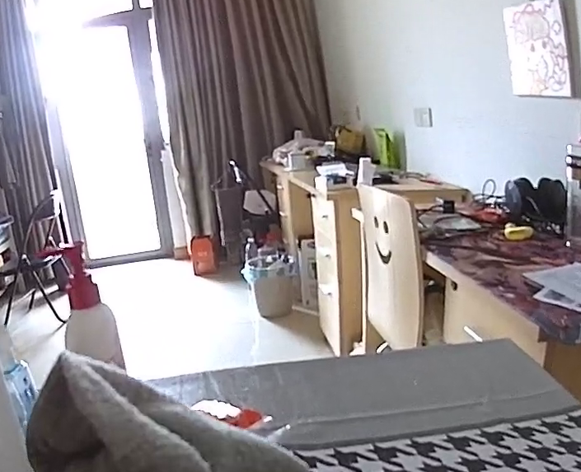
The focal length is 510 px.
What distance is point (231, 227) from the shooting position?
340.3 centimetres

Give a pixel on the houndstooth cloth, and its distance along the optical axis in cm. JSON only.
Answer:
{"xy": [449, 469], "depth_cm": 37.5}

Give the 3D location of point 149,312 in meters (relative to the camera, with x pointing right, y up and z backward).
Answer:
(-0.827, -0.441, -2.872)

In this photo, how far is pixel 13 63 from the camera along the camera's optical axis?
332.4 cm

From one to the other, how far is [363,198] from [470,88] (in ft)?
2.702

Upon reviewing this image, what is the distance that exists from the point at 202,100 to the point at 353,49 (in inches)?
48.38

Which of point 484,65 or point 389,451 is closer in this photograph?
point 389,451

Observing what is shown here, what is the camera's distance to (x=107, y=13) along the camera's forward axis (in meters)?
3.567

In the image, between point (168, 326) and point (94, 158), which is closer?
point (168, 326)

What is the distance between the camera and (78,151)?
369.9cm

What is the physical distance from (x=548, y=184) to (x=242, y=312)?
76.01 inches

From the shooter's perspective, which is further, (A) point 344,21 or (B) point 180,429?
(A) point 344,21

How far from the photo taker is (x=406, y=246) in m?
1.106

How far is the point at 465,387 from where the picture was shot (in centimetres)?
50.3

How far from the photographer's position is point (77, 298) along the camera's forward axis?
1.215 ft

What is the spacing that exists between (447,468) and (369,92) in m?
2.752

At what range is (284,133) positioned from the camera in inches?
150.77

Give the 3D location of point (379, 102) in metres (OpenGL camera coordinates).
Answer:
(0.511, 0.768, -2.773)
